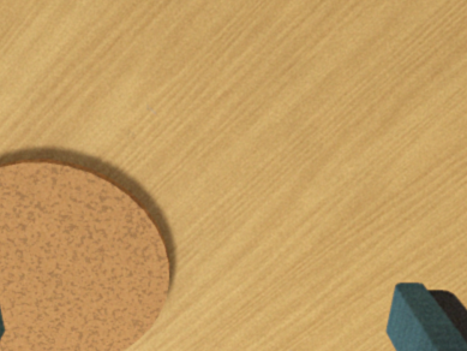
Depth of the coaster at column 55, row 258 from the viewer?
~0.176 metres.
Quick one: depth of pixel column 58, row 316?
~0.186 metres.
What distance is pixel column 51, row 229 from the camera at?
~0.172 metres.
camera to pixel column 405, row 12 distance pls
~0.160 metres.
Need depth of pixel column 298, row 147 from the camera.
~0.173 metres.
